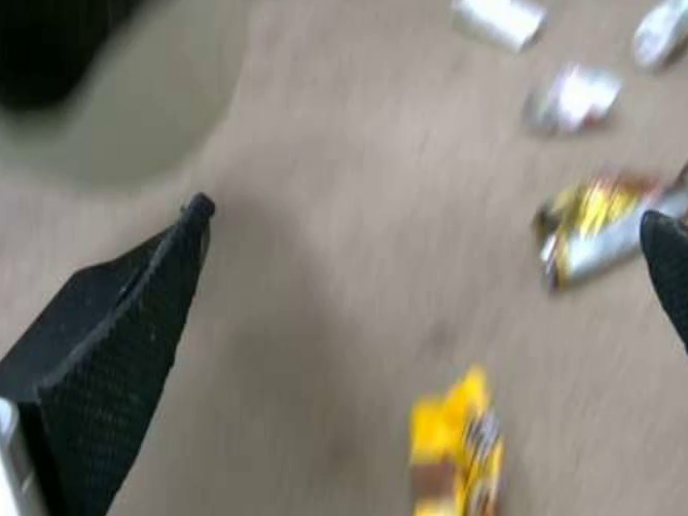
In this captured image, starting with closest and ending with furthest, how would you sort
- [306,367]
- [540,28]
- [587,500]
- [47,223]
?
[587,500]
[306,367]
[47,223]
[540,28]

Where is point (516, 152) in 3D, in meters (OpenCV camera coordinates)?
(0.170, -0.077, 0.481)

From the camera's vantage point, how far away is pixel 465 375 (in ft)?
1.149

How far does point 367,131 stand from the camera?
1.722ft

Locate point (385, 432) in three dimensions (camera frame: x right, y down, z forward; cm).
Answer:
(2.8, 8.5, 33.2)

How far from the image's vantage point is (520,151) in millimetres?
483

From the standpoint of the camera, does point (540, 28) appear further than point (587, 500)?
Yes

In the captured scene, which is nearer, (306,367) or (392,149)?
(306,367)

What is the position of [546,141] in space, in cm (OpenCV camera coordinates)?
(20.3, -8.7, 48.7)

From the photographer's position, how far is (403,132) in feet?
1.702

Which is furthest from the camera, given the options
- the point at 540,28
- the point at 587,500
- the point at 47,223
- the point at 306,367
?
the point at 540,28

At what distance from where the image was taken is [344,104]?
55.8cm

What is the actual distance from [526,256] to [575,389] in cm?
9.9

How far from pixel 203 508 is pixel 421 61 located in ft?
1.445

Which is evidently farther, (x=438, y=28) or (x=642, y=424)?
(x=438, y=28)

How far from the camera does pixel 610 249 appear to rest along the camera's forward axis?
0.398m

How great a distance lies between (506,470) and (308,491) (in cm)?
12.2

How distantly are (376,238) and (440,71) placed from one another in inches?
9.01

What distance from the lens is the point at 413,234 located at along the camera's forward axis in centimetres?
43.1

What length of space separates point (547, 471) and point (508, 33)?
1.468ft

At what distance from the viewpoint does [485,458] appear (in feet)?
0.977

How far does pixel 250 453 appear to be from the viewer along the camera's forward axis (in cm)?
33.4

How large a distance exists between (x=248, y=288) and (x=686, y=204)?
0.382m
